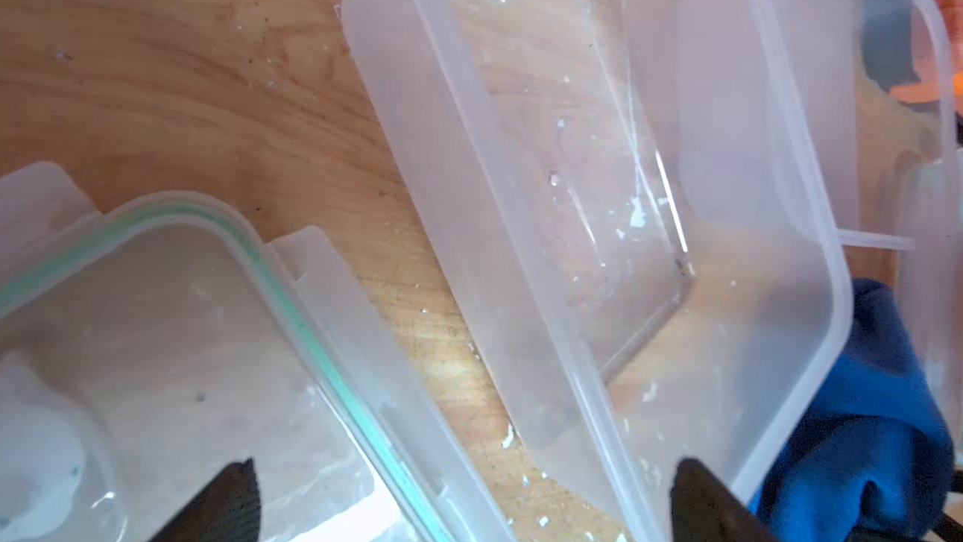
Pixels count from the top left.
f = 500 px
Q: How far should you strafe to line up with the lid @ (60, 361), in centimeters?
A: 9.5 cm left
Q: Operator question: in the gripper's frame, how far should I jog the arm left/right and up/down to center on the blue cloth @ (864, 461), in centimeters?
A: 18.1 cm right, 10.9 cm down
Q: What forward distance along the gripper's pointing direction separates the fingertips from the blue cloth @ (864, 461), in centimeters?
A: 8.8 cm
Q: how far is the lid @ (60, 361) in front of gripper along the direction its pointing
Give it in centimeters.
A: 2.8 cm
